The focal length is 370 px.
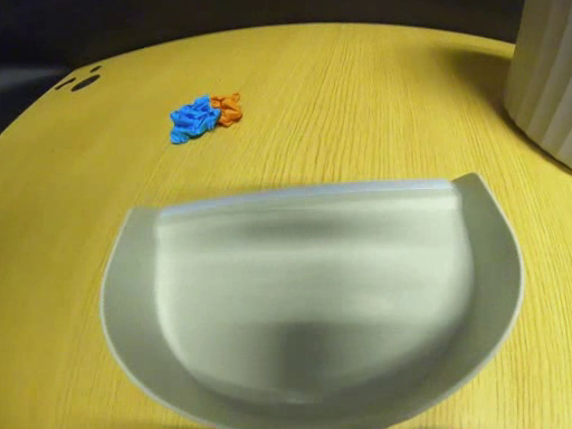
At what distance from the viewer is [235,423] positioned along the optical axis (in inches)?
4.58

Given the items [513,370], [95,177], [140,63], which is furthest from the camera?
[140,63]

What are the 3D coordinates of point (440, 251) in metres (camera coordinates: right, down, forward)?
(0.080, 0.020, 0.173)

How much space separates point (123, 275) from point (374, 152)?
0.185 m

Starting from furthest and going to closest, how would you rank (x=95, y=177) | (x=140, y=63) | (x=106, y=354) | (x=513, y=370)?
(x=140, y=63) → (x=95, y=177) → (x=106, y=354) → (x=513, y=370)

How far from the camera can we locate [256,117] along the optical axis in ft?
0.983

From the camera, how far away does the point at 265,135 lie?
27.9 cm

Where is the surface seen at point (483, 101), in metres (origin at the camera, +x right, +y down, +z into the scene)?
(0.178, -0.136, 0.292)

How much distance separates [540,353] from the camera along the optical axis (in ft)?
0.431

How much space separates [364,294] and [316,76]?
272 mm

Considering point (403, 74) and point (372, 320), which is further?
point (403, 74)

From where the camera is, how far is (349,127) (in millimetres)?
273

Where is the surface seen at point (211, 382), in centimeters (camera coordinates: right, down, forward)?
(-3.8, 8.7, 14.9)

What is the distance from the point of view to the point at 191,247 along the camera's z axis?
0.201m

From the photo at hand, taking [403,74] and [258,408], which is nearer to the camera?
[258,408]

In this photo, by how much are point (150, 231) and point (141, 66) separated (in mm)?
409

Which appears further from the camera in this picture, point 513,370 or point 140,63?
point 140,63

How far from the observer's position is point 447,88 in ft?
1.017

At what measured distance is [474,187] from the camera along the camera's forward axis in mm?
177

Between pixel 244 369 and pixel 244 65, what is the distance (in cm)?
37.3

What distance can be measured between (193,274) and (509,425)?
0.610ft

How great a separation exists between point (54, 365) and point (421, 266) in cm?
23.0

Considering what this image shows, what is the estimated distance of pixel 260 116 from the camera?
30.0 cm
